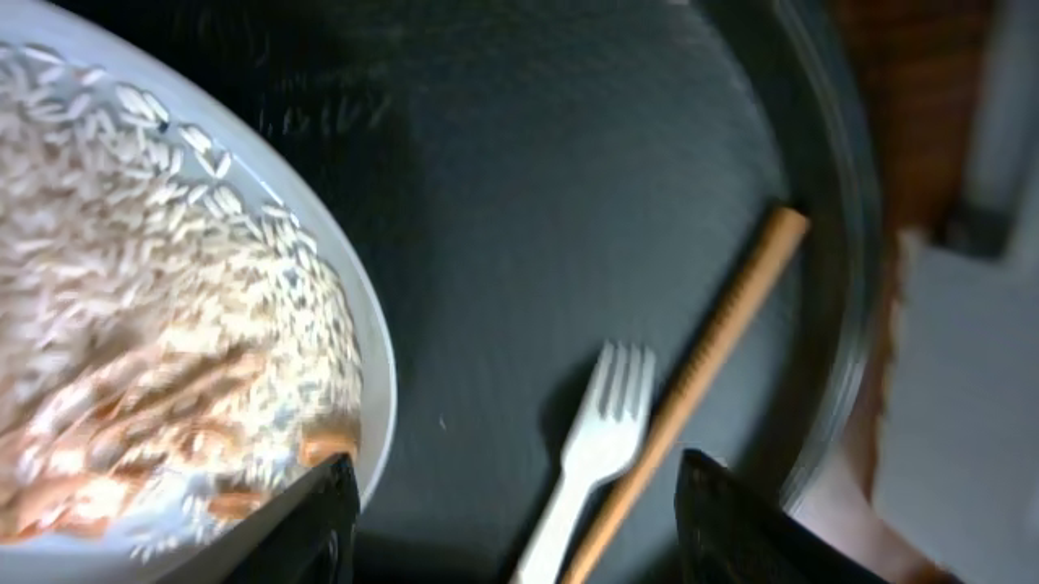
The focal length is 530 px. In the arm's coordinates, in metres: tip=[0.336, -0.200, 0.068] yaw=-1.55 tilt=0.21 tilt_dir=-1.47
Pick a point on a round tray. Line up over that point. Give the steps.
Round tray: at (546, 148)
Where the gripper would land: (467, 303)
Gap right in the picture ≈ 0.023 m
Gap up in the picture ≈ 0.046 m
Picture right, in the arm's axes = (cos(yaw), sin(yaw)) = (cos(-1.55), sin(-1.55)) = (0.021, -1.000)
Picture up, in the arm's axes = (-sin(yaw), cos(yaw)) = (1.000, 0.021)
Move = gap right × picture right + gap up × picture up = 0.023 × (0.021, -1.000) + 0.046 × (1.000, 0.021) = (0.046, -0.022) m
Goal = tip + move = (0.336, -0.200) + (0.046, -0.022) = (0.382, -0.222) m
Distance to move = √(0.046² + (-0.022)²) = 0.051 m
Already lined up (within 0.02 m)? 0.051 ≥ 0.02, so no
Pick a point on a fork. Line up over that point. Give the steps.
Fork: at (604, 440)
Where the gripper would land: (467, 303)
Gap right in the picture ≈ 0.045 m
Gap up in the picture ≈ -0.053 m
Picture right, in the arm's axes = (cos(yaw), sin(yaw)) = (cos(-1.55), sin(-1.55)) = (0.021, -1.000)
Picture up, in the arm's axes = (-sin(yaw), cos(yaw)) = (1.000, 0.021)
Move = gap right × picture right + gap up × picture up = 0.045 × (0.021, -1.000) + (-0.053) × (1.000, 0.021) = (-0.052, -0.046) m
Goal = tip + move = (0.336, -0.200) + (-0.052, -0.046) = (0.284, -0.246) m
Distance to move = √((-0.052)² + (-0.046)²) = 0.069 m
Already lined up (within 0.02 m)? 0.069 ≥ 0.02, so no
